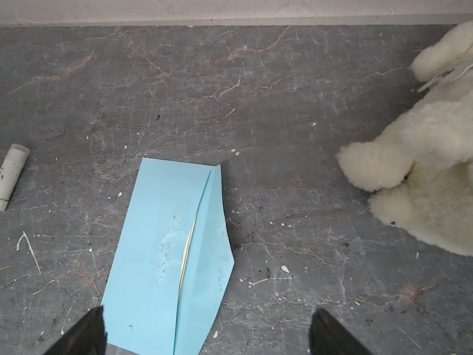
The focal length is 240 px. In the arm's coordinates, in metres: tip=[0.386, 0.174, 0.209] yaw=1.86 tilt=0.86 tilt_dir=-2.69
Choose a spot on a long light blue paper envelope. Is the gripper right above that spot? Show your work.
Long light blue paper envelope: at (162, 298)
Spot straight below the gripper: (239, 295)
Offset right in the picture ≈ -0.089 m
Offset up in the picture ≈ -0.003 m
Picture right, in the arm's axes = (cos(yaw), sin(yaw)) = (cos(1.86), sin(1.86)) = (-0.285, 0.958)
Picture up, in the arm's axes = (-sin(yaw), cos(yaw)) = (-0.958, -0.285)
Move = offset right × picture right + offset up × picture up = -0.089 × (-0.285, 0.958) + (-0.003) × (-0.958, -0.285) = (0.028, -0.084) m
Target = tip + move = (0.386, 0.174) + (0.028, -0.084) = (0.414, 0.090) m
Distance to move = √(0.028² + (-0.084)²) = 0.089 m
Lined up (within 0.02 m)? 0.089 ≥ 0.02, so no
